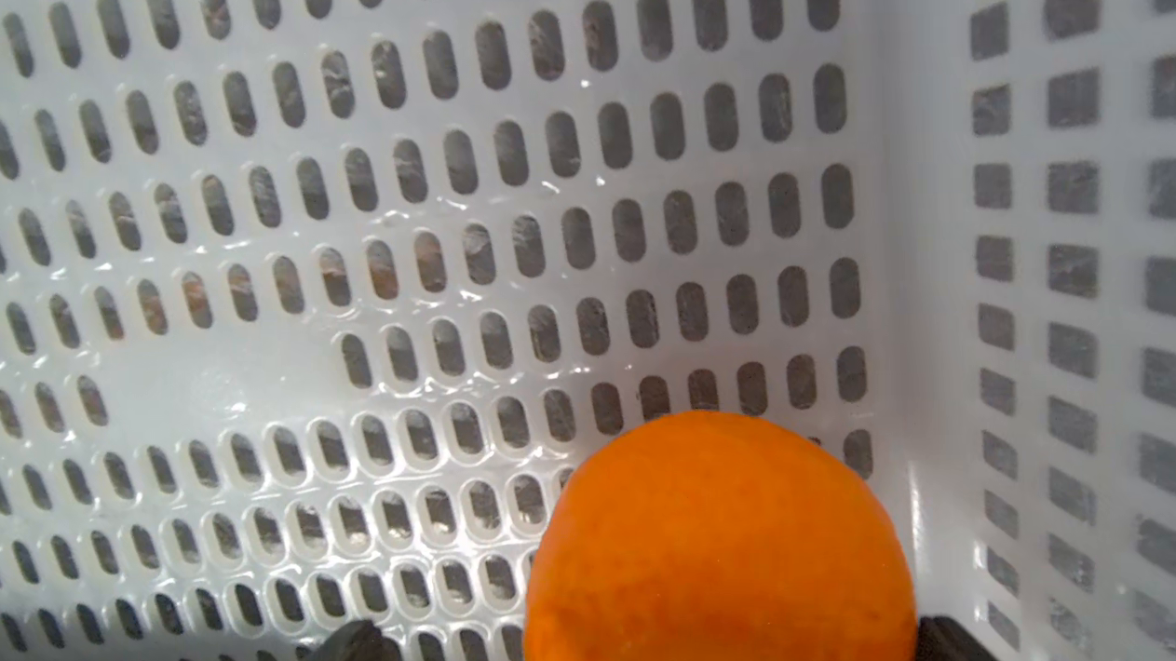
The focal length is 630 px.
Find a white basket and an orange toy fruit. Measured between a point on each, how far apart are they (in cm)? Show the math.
White basket: at (256, 162), depth ≈ 11.9 cm
Orange toy fruit: at (719, 615), depth ≈ 8.0 cm
Offset across the image ≈ 10.5 cm
Depth offset = 11.9 − 8.0 = 3.9 cm
Straight-line distance = √(offset across the image² + depth offset²) = √(10.5² + 3.9²) = 11.2 cm
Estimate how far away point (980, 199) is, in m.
0.101
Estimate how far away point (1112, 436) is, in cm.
8.3
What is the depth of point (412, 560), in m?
0.136
